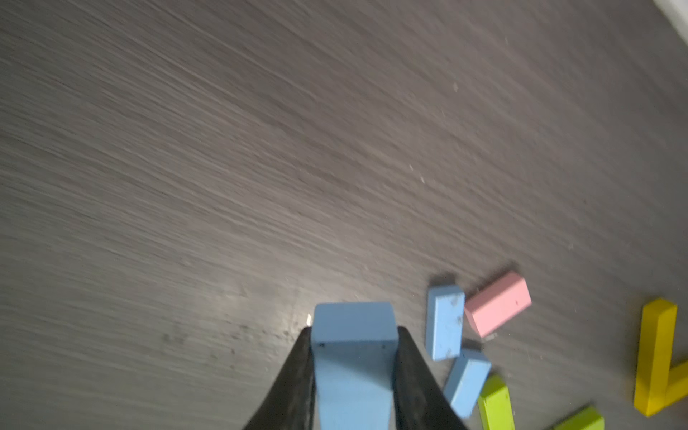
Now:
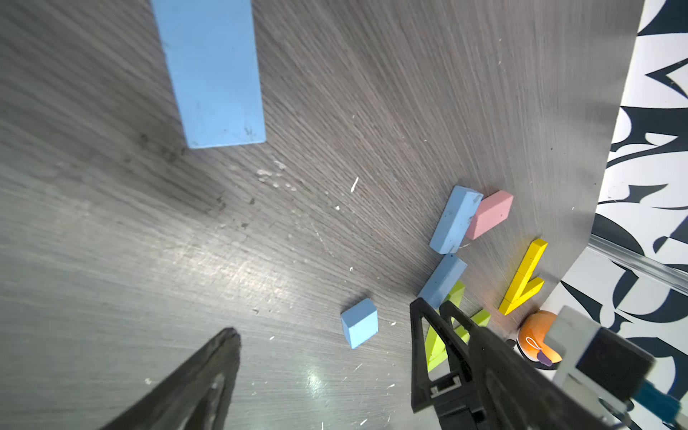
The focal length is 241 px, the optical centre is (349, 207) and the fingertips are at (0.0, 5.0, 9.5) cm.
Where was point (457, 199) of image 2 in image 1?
[431, 303]
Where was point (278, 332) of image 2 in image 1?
out of view
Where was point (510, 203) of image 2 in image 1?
[526, 285]
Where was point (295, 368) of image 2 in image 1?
out of view
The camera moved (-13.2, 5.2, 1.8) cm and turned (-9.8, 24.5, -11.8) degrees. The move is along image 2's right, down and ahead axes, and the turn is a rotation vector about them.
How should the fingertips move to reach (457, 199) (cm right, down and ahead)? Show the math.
In image 1: (431, 303)
Lens distortion: small
With the camera's turn undone = (431, 303) rotated by (9.8, -24.5, 11.8) degrees = (309, 258)
Shift in x = 309 − 457 = -148 px
Pixels from centre = 309 − 349 = -40 px
Depth = (focal length × move right − pixels from centre × move ahead) ÷ shift = (241 × (-13.2) − (-40) × 1.8) ÷ (-148) = (-3181.2 − (-72)) ÷ (-148) = -3109.2 ÷ (-148) = 21.0 cm
Right of the camera = (x − centre x) × depth ÷ focal length = (457 − 349) × 21.0 ÷ 241 = 9.4 cm
Down from the camera = (y − centre y) × depth ÷ focal length = (199 − 207) × 21.0 ÷ 241 = -0.7 cm
Offset = (right, down, depth) − fingertips = (9.4, -0.7, 21.0) − (0.0, 5.0, 9.5) = (9.4, -5.7, 11.5) cm
Is that point where the fingertips would close? no
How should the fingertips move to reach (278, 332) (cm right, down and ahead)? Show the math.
In image 1: out of view, so can't triangulate
Depth ≈ 17.3 cm
Right of the camera ≈ -5.2 cm
Down from the camera ≈ 8.5 cm
Offset = (right, down, depth) − fingertips = (-5.2, 8.5, 17.3) − (0.0, 5.0, 9.5) = (-5.2, 3.5, 7.8) cm
Is that point where the fingertips would close? no
